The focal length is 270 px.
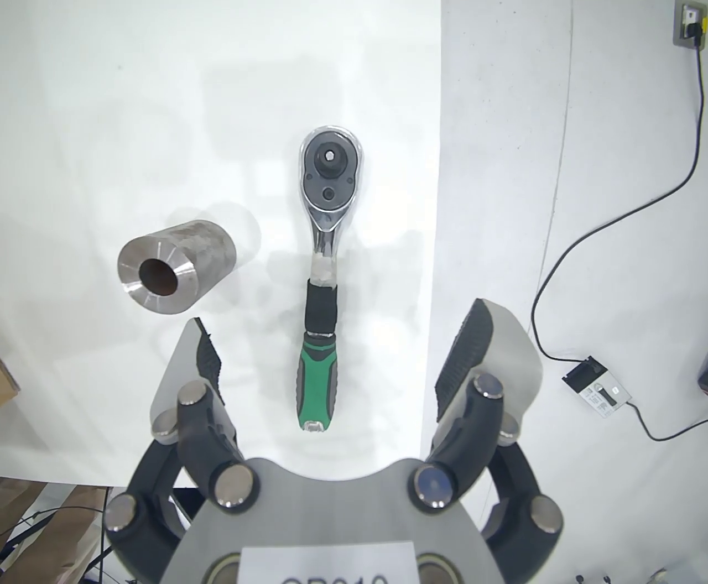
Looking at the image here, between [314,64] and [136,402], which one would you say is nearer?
[314,64]

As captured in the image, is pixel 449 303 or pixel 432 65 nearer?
pixel 432 65

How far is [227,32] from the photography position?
0.12 m

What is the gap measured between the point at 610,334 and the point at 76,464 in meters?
1.30

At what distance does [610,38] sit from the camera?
566mm

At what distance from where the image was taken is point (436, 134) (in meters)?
0.14

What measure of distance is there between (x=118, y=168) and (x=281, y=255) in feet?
0.34

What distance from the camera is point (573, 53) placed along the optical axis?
0.58m

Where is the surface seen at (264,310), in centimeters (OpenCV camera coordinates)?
(-6.0, 1.4, 18.6)

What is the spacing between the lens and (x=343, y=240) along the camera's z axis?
16.7 centimetres

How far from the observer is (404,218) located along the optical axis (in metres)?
0.16

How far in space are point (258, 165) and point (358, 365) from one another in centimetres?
15.2

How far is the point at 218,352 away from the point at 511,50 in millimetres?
877

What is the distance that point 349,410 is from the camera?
0.743 ft

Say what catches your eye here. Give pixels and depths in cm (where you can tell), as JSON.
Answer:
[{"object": "white tag", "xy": [326, 564], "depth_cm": 4.7}, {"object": "ratchet wrench", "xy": [324, 266], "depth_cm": 15.8}, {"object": "steel cylinder", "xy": [166, 266]}]

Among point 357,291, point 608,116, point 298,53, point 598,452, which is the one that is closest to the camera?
point 298,53

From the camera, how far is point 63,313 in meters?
0.18

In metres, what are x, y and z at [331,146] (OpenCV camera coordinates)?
(-0.010, -0.070, 0.127)
